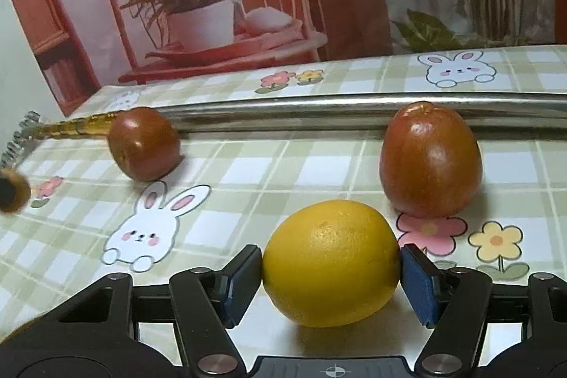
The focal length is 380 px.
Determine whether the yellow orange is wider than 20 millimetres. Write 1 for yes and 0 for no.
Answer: 1
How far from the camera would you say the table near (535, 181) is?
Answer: 251 millimetres
